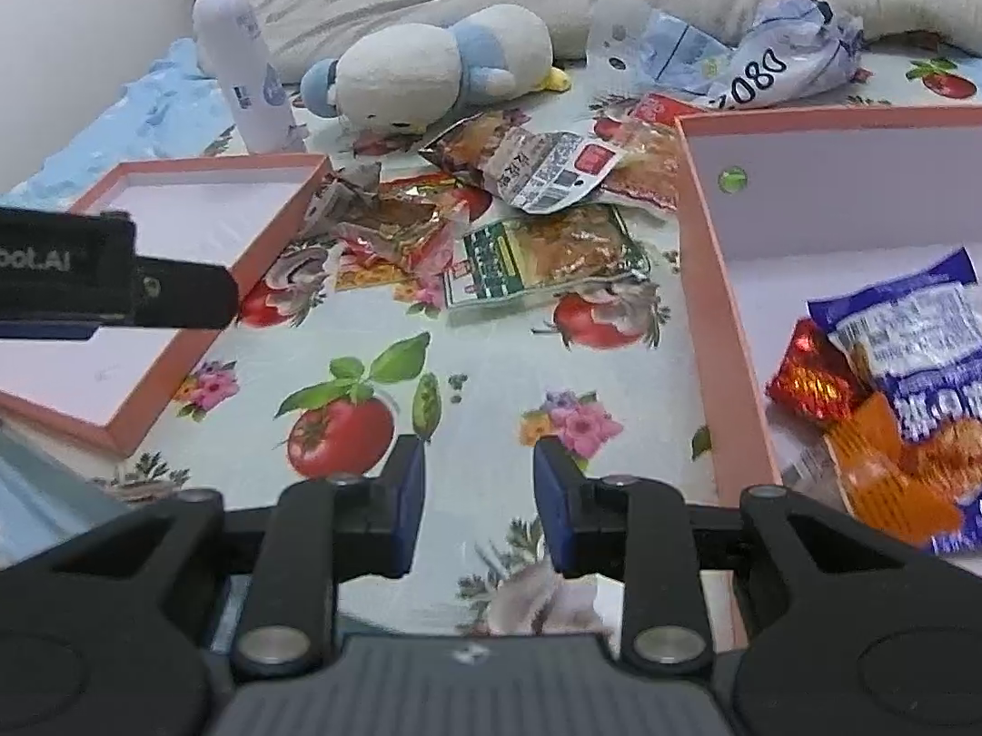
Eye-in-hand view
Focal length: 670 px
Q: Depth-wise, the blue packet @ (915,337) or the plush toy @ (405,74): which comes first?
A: the blue packet
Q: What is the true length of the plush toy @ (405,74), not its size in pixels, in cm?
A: 26.4 centimetres
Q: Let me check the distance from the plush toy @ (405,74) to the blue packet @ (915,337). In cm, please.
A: 49.8 centimetres
